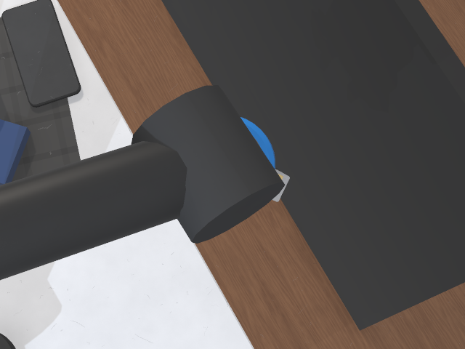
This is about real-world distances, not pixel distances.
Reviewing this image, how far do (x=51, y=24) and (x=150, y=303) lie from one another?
0.412 m

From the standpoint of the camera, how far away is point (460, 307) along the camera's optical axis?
171.0 cm

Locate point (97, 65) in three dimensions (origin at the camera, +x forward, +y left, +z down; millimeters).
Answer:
(1840, 305, -246)

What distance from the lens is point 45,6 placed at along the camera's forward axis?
1.137m

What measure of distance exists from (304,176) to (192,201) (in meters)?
0.944

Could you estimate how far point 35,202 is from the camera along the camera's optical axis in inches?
19.36

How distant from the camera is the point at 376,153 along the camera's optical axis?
102.8 centimetres

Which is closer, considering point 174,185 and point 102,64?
point 174,185

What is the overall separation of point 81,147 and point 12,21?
20.7 cm

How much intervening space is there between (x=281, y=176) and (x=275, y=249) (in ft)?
3.336

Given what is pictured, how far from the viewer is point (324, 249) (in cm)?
160.9

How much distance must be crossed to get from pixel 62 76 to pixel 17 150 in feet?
0.399

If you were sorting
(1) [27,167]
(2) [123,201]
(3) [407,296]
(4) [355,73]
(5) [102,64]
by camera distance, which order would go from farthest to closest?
(5) [102,64], (3) [407,296], (1) [27,167], (4) [355,73], (2) [123,201]

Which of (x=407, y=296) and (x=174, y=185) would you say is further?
(x=407, y=296)

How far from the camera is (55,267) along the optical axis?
1.051m

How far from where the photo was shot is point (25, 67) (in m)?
1.113

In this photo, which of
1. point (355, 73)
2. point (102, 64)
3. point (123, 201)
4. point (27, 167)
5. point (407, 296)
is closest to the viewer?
point (123, 201)

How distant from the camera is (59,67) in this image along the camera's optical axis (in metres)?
1.114

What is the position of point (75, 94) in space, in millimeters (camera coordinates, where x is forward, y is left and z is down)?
(1108, 215, -110)

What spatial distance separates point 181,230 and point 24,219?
1.916 feet

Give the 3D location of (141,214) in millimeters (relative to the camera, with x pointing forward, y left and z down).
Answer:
(515, 58, 25)

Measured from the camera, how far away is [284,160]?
5.045ft
